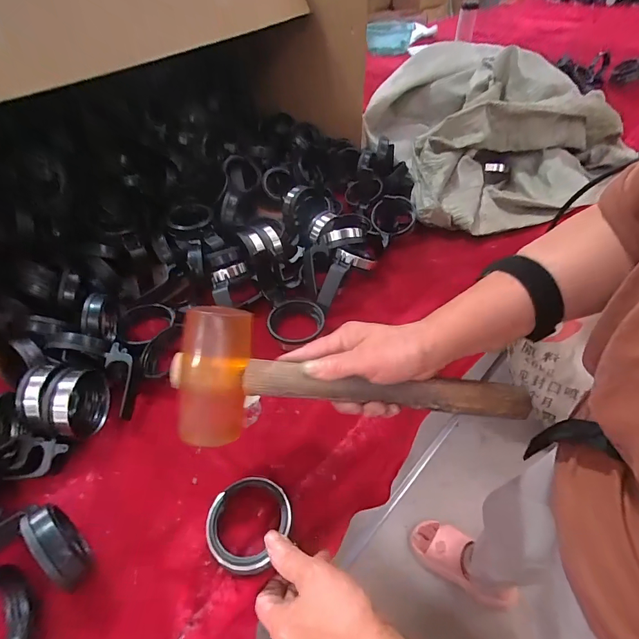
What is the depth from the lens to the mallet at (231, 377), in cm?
31.9
